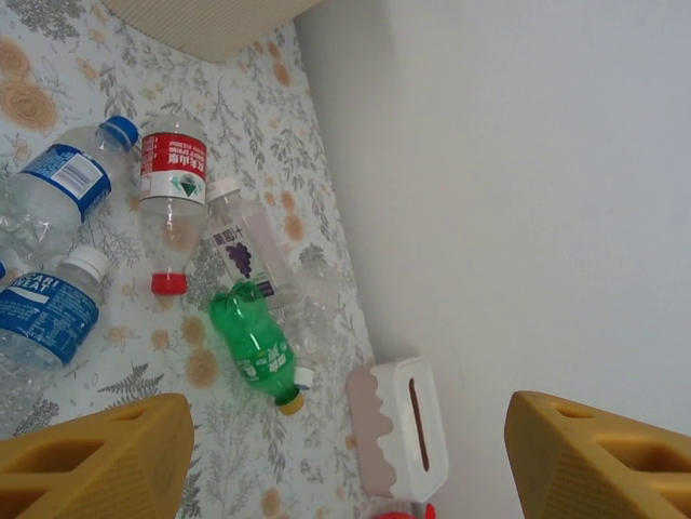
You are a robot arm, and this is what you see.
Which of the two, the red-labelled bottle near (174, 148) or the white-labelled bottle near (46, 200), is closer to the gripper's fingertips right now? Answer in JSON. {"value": "white-labelled bottle"}
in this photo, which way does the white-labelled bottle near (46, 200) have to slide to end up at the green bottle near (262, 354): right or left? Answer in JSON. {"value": "right"}
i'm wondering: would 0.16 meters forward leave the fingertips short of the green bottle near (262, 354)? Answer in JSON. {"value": true}
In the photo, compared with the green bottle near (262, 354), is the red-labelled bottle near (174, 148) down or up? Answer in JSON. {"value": "up"}
